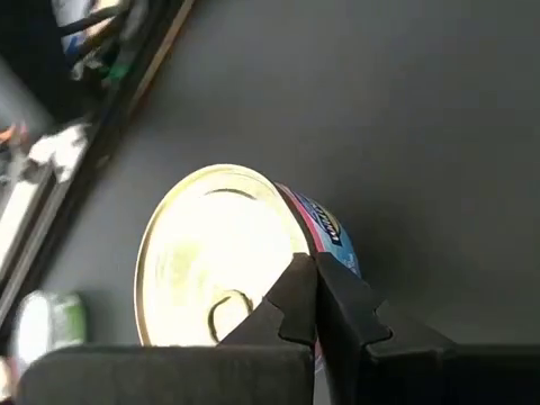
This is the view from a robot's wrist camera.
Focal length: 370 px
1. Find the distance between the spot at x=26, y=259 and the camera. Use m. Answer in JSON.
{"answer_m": 0.416}
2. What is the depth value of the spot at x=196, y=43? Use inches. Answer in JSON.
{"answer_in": 10.7}
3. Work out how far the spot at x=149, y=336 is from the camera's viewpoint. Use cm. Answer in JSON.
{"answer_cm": 14.9}
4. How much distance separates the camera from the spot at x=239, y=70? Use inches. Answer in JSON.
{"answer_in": 9.3}
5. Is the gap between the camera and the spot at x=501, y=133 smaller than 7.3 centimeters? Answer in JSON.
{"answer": false}
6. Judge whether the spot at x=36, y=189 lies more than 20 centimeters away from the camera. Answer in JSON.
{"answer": true}
